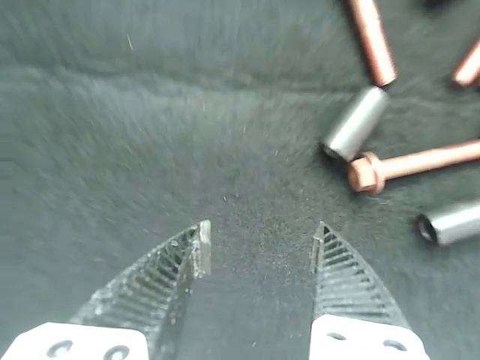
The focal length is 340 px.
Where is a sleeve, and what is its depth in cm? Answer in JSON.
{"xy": [356, 124], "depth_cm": 14.7}
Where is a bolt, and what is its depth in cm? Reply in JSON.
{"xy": [416, 164], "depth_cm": 15.4}
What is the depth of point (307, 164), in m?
0.164
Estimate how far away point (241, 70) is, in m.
0.159
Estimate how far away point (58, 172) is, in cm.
16.1
